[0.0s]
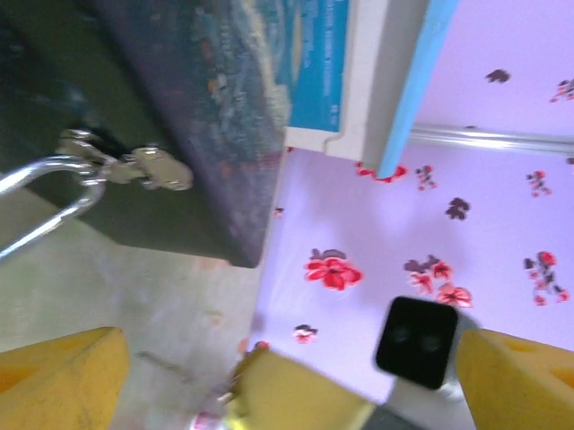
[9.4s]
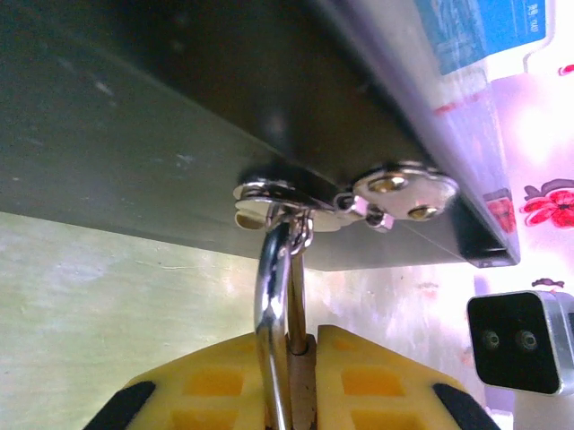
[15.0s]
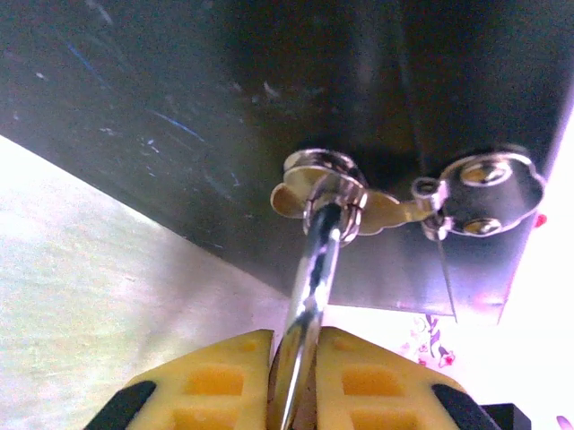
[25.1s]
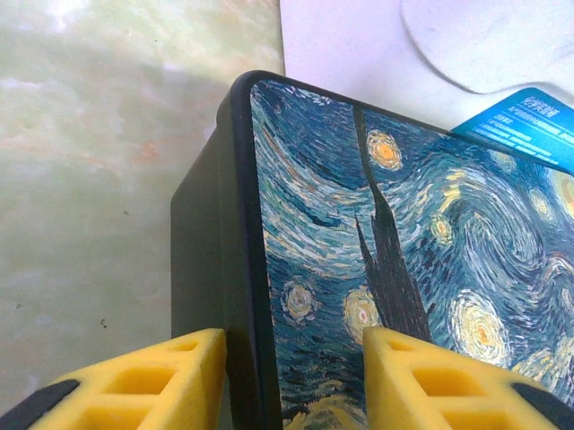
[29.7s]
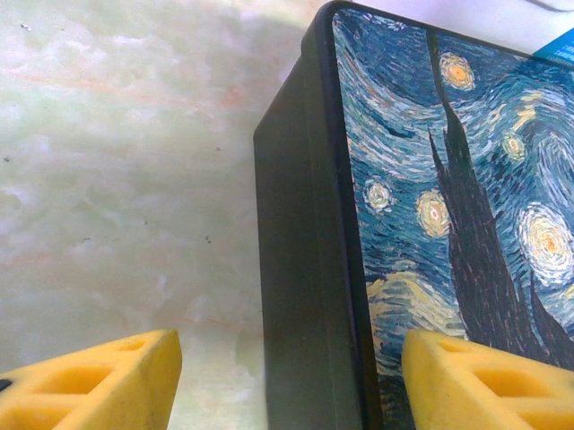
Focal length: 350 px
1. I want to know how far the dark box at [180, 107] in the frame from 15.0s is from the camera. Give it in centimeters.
5.2 cm
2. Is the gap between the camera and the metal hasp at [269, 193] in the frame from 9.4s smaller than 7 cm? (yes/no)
yes
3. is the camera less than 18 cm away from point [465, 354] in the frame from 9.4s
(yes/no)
no
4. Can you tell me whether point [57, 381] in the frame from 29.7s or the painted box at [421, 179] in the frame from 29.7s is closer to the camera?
point [57, 381] in the frame from 29.7s
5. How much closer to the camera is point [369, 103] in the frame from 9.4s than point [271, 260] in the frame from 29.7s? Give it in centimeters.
12.1 cm
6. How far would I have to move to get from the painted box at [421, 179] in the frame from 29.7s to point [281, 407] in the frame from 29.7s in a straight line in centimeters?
10.4 cm
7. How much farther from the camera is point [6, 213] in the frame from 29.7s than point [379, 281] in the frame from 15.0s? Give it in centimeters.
2.7 cm
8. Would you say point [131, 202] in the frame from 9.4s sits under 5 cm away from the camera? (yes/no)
no
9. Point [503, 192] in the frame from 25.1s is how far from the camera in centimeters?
16.7 cm
